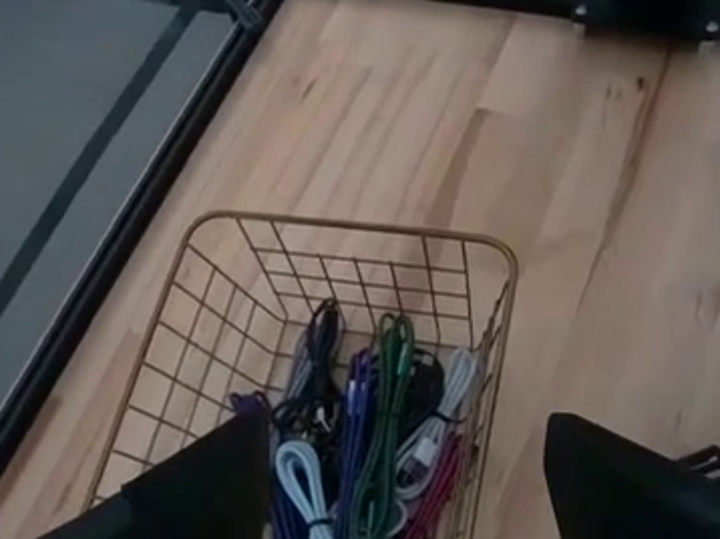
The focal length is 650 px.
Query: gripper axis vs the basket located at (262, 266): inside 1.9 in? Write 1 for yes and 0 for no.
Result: 0
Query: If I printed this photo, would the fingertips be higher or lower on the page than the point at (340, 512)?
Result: higher
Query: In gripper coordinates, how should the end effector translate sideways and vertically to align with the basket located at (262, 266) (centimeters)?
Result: 8.9 cm left; 7.1 cm down
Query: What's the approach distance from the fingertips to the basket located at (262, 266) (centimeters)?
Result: 41.5 cm
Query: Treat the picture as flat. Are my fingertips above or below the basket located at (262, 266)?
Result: below
